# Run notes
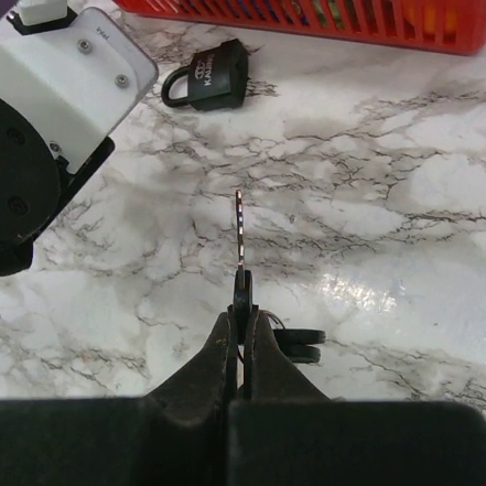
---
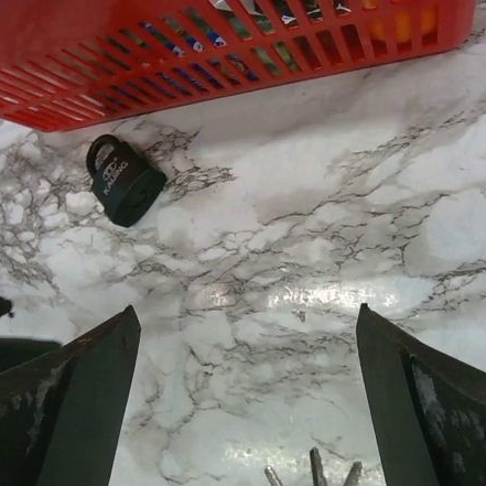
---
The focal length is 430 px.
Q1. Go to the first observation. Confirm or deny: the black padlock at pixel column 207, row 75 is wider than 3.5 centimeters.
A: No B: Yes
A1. B: Yes

